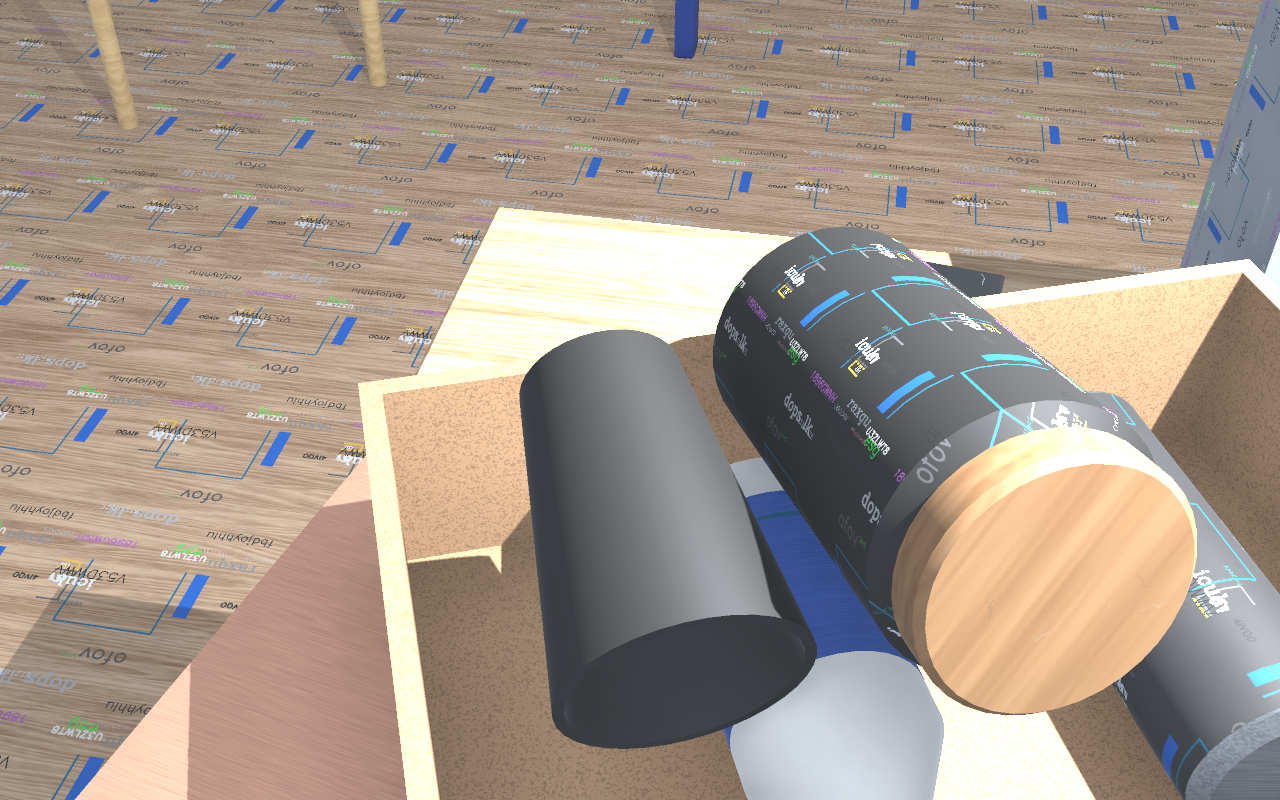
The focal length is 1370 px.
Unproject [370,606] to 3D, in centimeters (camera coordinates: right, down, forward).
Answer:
(-8.7, 6.7, 44.4)

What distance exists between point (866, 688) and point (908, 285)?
0.340ft

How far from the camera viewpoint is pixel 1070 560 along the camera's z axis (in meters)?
0.288

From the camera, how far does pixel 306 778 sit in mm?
394

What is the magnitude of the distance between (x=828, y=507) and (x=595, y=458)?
5.9 centimetres

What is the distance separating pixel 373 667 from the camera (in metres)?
0.425

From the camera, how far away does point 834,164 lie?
1974 millimetres

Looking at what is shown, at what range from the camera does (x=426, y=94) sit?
213.4cm

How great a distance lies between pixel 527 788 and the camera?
1.274 ft

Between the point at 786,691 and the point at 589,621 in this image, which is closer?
the point at 589,621

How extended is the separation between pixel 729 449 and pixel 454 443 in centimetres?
9.3

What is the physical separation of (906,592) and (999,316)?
18.3 cm

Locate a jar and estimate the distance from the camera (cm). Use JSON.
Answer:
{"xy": [954, 474], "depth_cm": 28.7}

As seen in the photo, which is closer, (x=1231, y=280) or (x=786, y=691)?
(x=786, y=691)

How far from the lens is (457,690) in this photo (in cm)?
41.5

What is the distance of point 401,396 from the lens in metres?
0.412

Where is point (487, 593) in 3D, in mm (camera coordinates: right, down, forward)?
(-49, 63, 445)

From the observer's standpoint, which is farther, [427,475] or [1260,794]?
[427,475]
